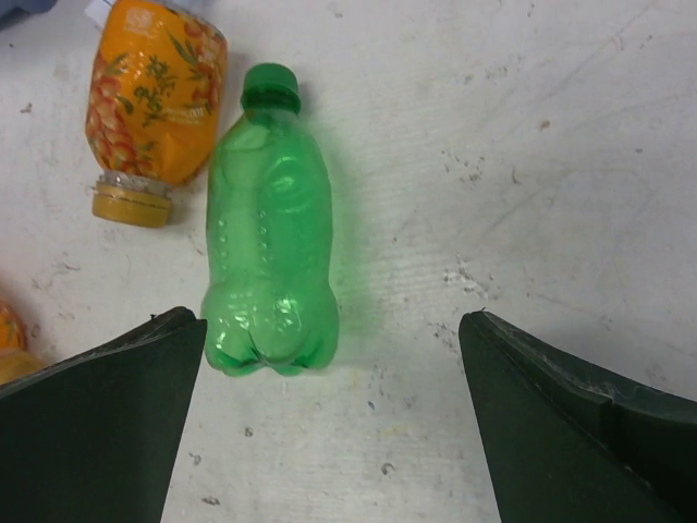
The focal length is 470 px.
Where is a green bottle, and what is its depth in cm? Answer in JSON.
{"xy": [270, 315], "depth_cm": 18.8}
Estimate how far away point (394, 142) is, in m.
0.250
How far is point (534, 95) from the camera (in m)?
0.231
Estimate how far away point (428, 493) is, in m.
0.225
